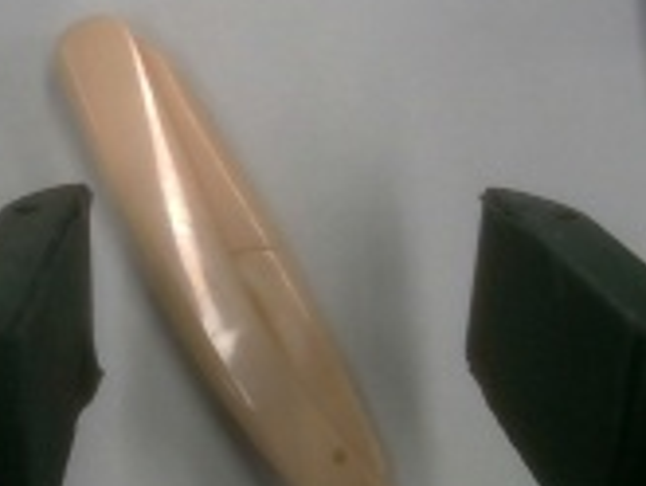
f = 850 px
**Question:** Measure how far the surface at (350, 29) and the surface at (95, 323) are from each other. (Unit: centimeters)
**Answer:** 5.7

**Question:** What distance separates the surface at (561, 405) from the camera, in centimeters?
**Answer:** 8.0

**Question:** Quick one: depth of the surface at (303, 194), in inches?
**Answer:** 4.9

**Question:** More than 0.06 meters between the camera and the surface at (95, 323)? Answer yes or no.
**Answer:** Yes.

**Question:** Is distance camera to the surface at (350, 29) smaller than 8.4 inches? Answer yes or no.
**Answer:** Yes.

